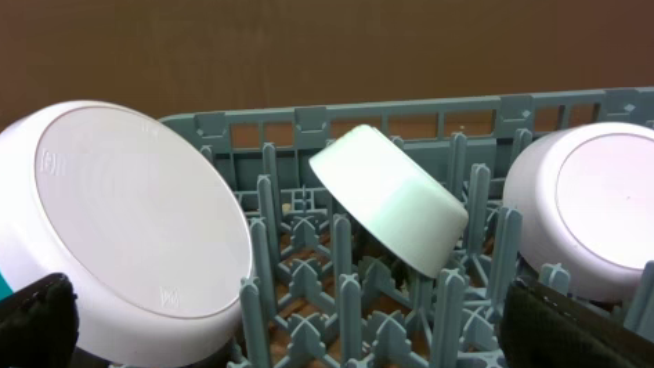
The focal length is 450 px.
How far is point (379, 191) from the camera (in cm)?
27.0
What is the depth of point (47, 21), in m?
0.634
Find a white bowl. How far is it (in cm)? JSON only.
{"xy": [108, 208], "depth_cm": 24.5}
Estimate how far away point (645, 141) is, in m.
0.267
